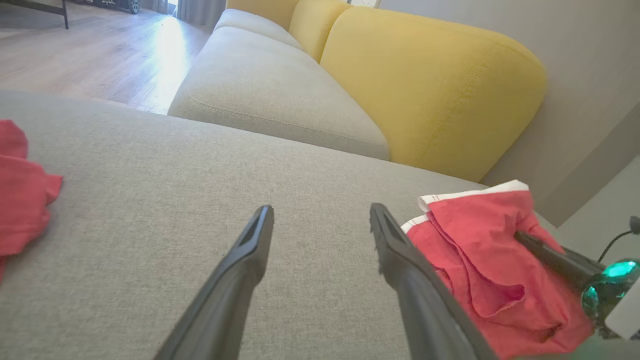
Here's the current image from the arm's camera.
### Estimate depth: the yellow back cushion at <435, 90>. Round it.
About 63 cm

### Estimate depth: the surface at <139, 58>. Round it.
About 145 cm

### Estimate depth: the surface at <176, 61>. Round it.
About 161 cm

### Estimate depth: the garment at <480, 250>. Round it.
About 22 cm

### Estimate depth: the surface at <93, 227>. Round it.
About 17 cm

